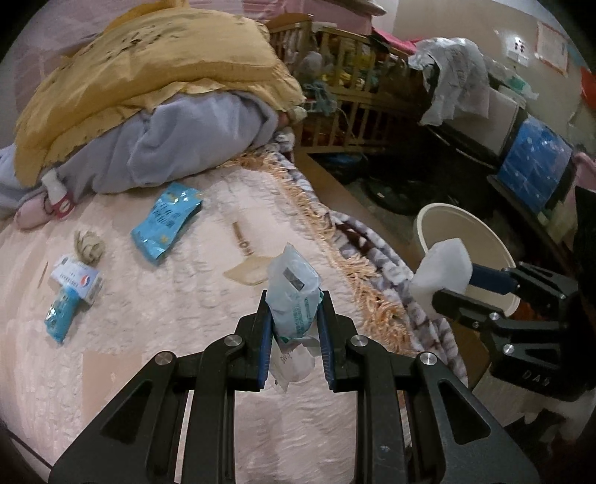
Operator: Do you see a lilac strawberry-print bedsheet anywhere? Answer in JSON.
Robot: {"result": false}
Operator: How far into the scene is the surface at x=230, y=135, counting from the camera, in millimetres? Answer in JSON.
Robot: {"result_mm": 330}
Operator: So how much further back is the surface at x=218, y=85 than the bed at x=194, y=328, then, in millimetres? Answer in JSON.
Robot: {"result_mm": 92}
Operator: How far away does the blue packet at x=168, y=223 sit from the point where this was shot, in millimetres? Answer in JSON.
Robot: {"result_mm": 273}
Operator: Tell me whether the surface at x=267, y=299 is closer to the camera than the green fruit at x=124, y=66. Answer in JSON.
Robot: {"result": null}
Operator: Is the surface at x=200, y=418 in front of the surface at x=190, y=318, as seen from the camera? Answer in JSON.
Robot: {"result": true}
